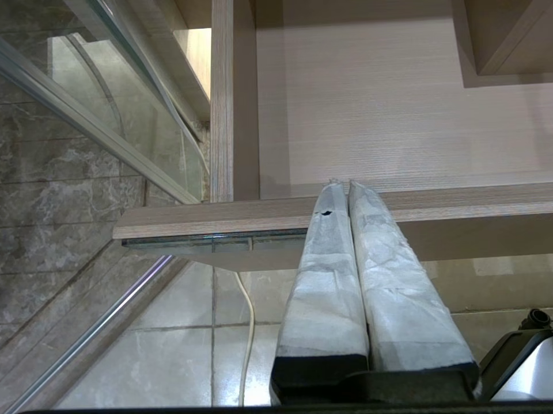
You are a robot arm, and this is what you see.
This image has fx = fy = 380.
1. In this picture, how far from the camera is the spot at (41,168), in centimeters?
66.3cm.
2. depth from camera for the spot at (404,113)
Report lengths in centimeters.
38.1cm.
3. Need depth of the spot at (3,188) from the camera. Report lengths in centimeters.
Around 66.2cm.
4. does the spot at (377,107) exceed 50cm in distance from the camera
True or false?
False.
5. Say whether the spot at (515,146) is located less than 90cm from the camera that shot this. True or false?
True.
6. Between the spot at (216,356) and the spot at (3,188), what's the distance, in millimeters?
I'd say 445mm.
